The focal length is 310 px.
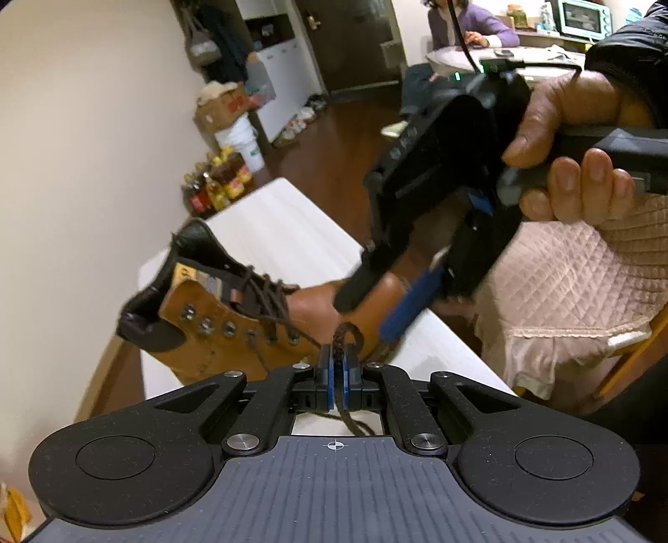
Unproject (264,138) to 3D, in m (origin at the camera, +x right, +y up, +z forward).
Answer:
(-0.648, 1.239, 2.576)

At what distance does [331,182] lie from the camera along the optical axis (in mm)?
1979

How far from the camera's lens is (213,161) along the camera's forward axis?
2183 mm

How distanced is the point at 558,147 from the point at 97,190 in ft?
6.579

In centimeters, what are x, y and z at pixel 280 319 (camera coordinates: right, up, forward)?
(-5.2, -3.9, 28.3)

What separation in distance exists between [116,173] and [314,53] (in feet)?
9.695

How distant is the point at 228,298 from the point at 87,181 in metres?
1.760

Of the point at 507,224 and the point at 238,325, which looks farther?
the point at 238,325

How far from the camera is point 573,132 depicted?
0.111 metres

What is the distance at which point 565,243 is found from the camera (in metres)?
0.641

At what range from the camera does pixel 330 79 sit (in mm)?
3430

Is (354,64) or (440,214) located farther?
(354,64)

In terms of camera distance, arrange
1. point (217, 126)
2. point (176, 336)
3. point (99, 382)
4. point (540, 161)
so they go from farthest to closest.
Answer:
1. point (217, 126)
2. point (99, 382)
3. point (176, 336)
4. point (540, 161)

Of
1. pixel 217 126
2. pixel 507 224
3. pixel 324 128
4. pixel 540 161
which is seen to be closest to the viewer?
pixel 540 161

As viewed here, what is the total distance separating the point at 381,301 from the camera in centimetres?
32.0

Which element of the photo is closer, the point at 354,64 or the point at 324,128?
the point at 324,128

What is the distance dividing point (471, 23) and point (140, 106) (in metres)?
2.099

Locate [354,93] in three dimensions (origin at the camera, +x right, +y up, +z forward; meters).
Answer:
(0.221, 2.247, 3.372)

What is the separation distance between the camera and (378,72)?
320.0 cm

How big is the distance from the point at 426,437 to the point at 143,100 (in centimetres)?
239.7

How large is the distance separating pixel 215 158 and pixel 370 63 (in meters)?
2.330

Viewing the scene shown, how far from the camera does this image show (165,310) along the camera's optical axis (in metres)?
0.221

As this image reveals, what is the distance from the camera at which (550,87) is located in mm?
110
